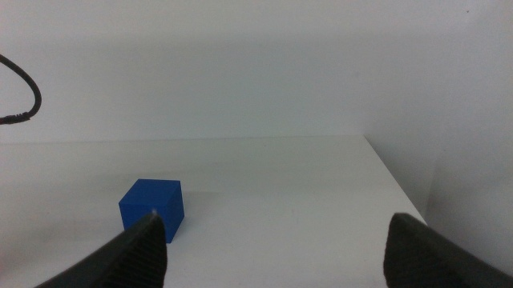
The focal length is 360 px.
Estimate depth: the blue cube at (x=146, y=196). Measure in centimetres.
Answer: 39.2
